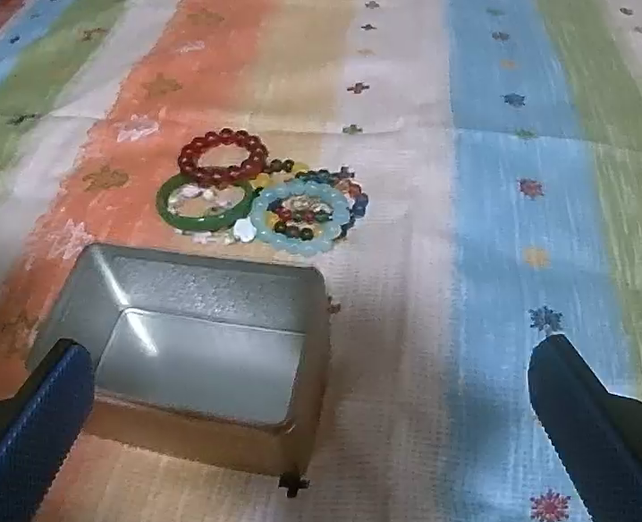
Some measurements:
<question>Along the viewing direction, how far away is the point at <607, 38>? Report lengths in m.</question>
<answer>The depth is 0.528 m.</answer>
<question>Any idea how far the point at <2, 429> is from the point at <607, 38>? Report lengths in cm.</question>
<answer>About 64.9 cm, straight-line.</answer>
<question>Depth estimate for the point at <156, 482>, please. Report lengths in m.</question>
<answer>It's about 0.273 m away.</answer>
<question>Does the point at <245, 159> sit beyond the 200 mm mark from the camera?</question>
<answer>yes</answer>
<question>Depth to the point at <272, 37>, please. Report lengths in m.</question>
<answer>Somewhere near 0.543 m.</answer>
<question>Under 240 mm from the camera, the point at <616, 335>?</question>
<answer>no</answer>
